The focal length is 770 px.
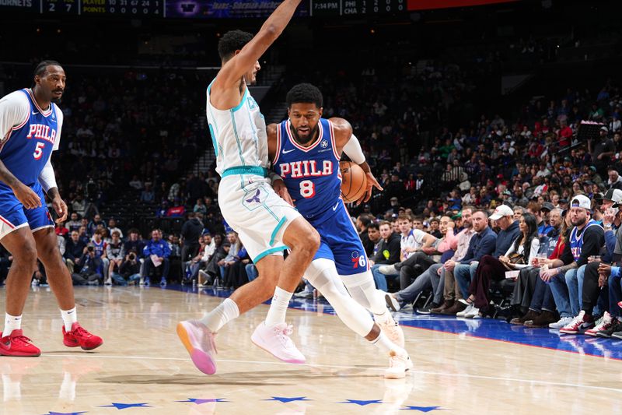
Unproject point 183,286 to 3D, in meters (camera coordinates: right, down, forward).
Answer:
(-2.46, 1.54, 14.85)

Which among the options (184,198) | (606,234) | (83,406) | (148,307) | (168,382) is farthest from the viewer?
(184,198)

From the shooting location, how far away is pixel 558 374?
15.0 ft

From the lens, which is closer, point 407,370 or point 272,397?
point 272,397

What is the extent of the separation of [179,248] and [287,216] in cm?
1292

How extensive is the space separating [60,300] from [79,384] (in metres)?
1.42

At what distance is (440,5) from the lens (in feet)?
68.0

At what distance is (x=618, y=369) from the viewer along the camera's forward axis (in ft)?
15.9

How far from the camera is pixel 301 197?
187 inches

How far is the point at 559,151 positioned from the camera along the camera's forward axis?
15664 millimetres

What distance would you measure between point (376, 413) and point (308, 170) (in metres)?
1.75

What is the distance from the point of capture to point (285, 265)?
423cm

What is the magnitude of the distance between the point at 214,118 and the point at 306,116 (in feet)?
1.83

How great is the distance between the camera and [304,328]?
23.3 feet

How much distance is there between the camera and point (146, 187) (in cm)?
2169

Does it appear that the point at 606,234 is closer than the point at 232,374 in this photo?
No

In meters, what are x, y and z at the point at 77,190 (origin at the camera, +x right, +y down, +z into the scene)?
(-6.19, -0.45, 20.28)

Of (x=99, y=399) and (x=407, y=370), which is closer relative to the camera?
(x=99, y=399)

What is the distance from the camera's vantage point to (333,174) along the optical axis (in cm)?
474

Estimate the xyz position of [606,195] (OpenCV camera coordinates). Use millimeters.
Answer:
(3038, -120, 7867)

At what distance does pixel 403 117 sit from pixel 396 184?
508 cm

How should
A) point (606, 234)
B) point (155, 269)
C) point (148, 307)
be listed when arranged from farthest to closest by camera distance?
point (155, 269) → point (148, 307) → point (606, 234)

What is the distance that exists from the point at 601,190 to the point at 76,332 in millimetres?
8951
